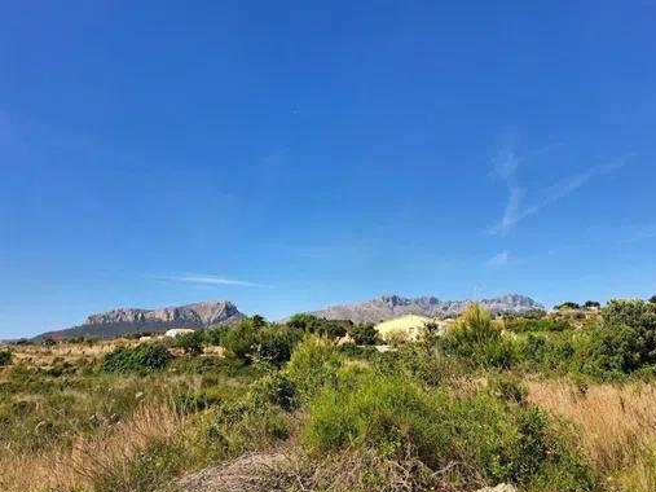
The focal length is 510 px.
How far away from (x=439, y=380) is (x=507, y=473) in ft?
11.9

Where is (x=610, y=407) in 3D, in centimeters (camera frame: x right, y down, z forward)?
(372, 213, 666)

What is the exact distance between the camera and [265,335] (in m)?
41.4

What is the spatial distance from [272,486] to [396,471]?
1.25m

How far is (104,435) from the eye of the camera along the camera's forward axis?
622 cm

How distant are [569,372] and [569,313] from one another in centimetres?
6909

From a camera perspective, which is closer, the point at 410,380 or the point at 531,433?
the point at 531,433

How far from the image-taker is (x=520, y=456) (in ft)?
17.6

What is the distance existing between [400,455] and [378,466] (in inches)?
15.4

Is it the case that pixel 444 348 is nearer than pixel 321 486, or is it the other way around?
pixel 321 486

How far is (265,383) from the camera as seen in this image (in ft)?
28.6

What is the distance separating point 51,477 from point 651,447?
6406mm

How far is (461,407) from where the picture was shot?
634 centimetres

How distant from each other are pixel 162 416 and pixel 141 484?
183 centimetres

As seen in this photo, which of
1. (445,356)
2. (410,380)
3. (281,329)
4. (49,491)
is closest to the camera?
(49,491)

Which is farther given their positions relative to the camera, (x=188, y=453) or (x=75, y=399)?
(x=75, y=399)

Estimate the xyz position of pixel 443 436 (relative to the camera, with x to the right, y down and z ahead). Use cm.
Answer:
(128, 212, 559)

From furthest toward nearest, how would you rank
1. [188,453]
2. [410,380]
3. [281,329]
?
[281,329] > [410,380] > [188,453]

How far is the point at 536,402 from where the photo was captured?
24.5 ft

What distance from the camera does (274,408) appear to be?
24.3 feet

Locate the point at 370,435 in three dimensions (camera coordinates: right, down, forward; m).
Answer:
(0.46, 2.03, 5.39)

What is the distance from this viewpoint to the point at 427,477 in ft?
16.9

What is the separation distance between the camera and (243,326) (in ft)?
157
